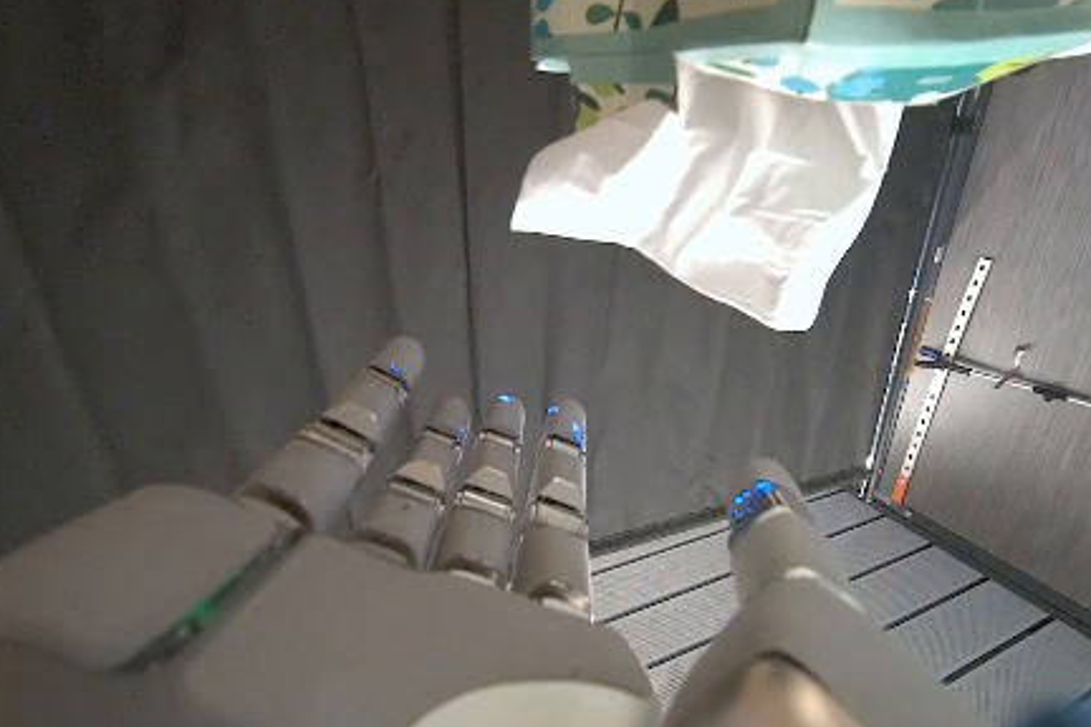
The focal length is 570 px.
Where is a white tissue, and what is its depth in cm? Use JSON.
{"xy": [731, 188], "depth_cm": 14.5}
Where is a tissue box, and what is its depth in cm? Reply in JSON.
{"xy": [842, 31], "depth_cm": 10.1}
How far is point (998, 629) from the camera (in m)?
1.671
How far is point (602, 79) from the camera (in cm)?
15.4
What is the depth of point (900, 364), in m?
1.004
